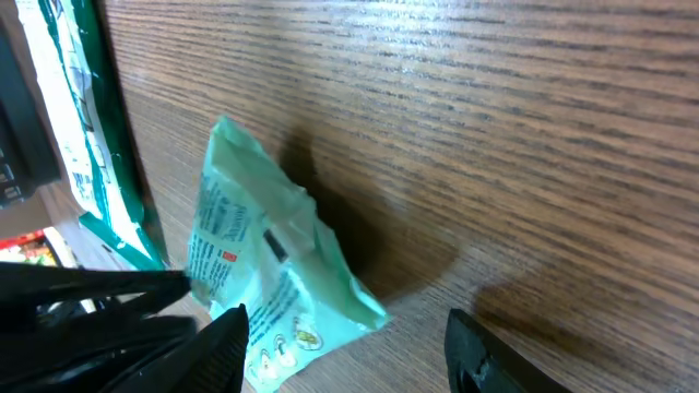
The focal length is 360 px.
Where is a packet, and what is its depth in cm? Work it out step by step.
Position in the image: (265, 263)
Endpoints: (203, 171), (322, 354)
Apparent size = sqrt((322 - 203)^2 + (354 - 171)^2) = 218 px
Actual size: about 7.0 cm
Distance = focal length * actual size / apparent size = 360 * 7.0 / 218 = 11.6 cm
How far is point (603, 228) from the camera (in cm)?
6.9
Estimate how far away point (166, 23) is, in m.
0.154
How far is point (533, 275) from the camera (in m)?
0.082
